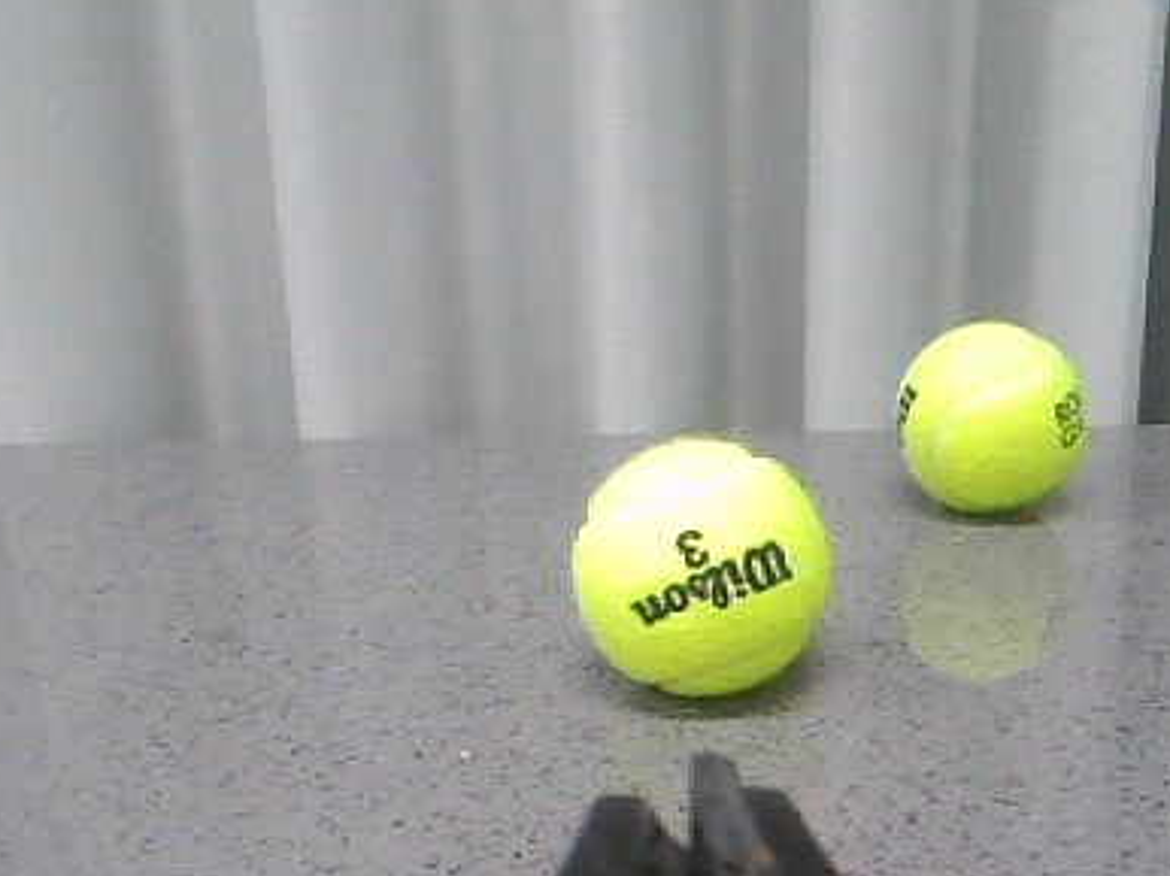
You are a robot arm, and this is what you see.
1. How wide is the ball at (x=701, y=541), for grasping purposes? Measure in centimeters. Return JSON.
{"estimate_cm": 6}
